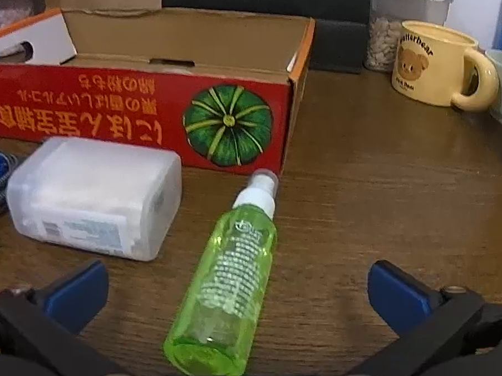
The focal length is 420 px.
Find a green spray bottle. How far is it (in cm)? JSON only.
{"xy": [210, 338], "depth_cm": 10.5}
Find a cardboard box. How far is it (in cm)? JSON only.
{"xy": [210, 87], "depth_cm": 25.6}
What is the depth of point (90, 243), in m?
0.20
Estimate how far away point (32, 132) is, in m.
0.31
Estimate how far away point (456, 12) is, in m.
0.55
